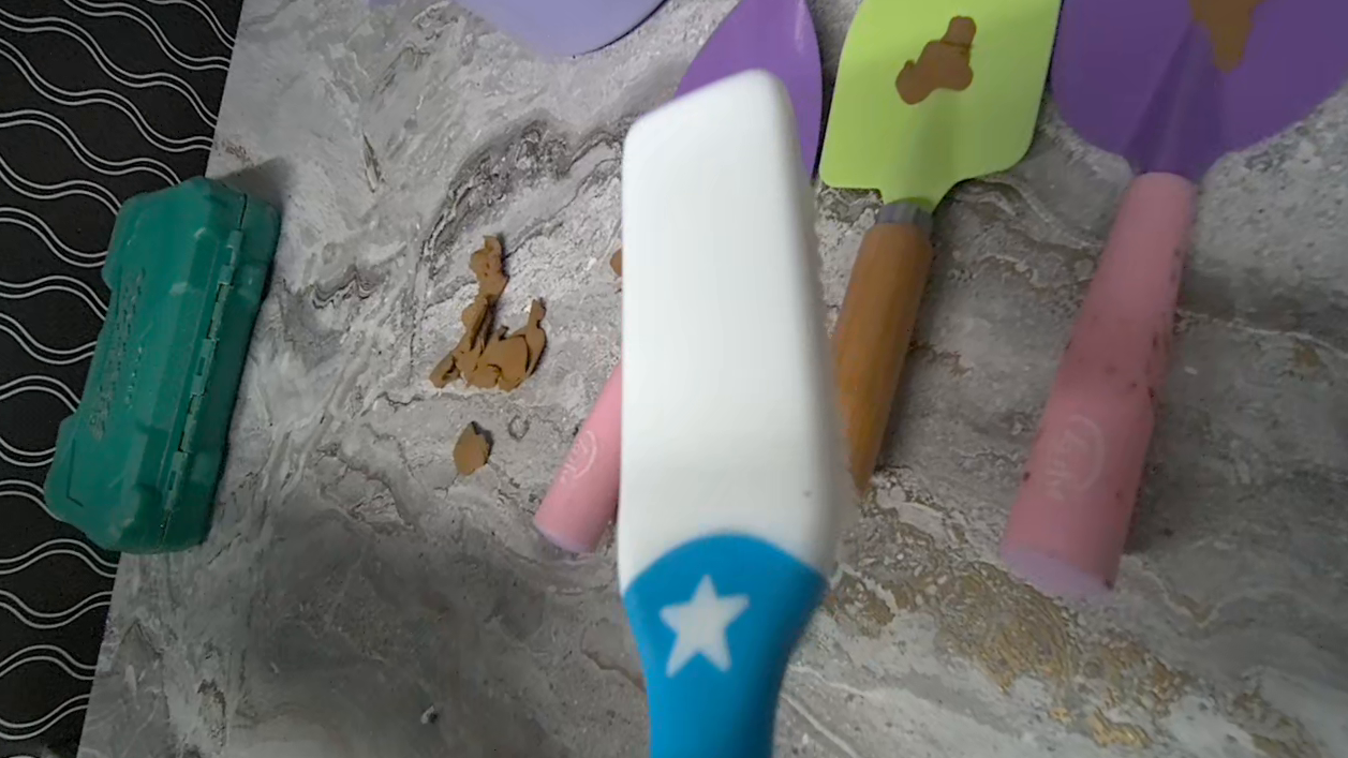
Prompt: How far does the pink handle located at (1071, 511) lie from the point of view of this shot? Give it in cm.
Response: 16.5cm

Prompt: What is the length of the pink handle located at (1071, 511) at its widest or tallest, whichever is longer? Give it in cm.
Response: 10.5cm

